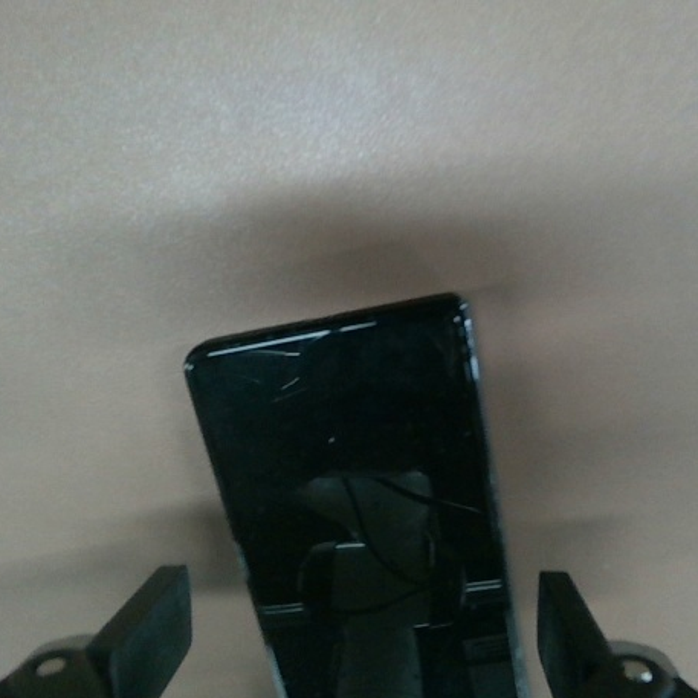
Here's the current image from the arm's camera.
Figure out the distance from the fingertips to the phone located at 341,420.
51 mm, roughly.
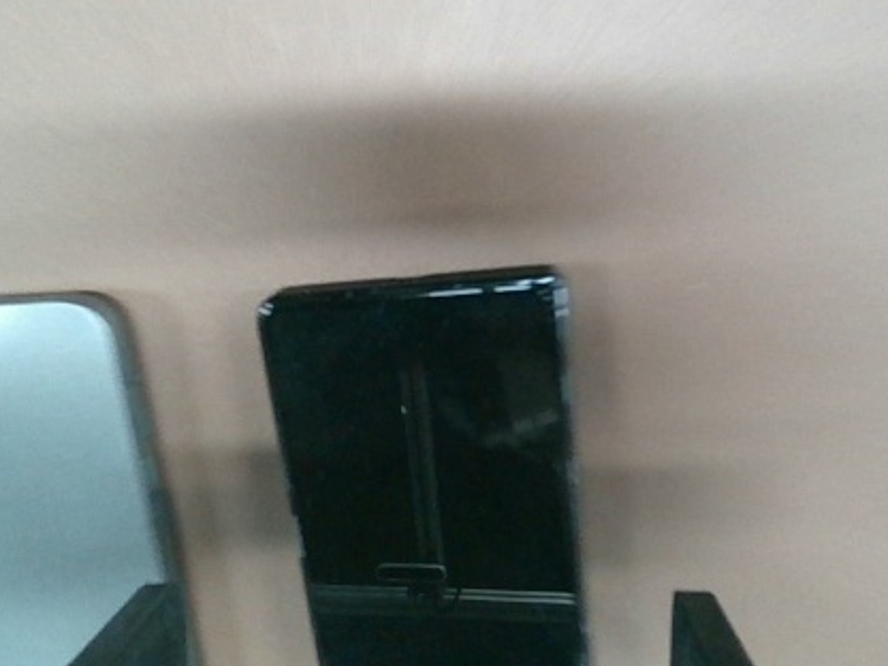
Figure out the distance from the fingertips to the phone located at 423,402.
43 mm, roughly.
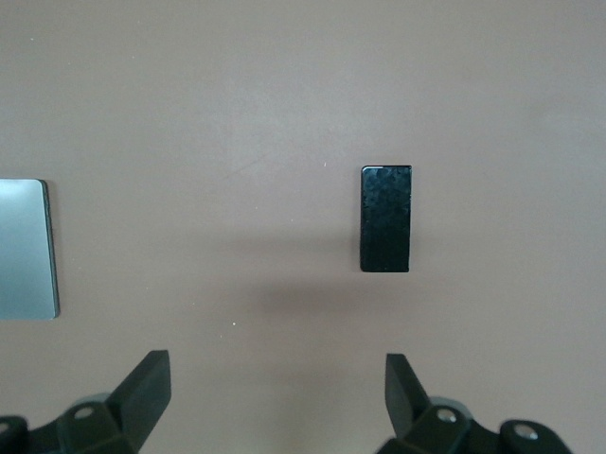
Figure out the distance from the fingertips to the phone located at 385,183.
401 mm, roughly.
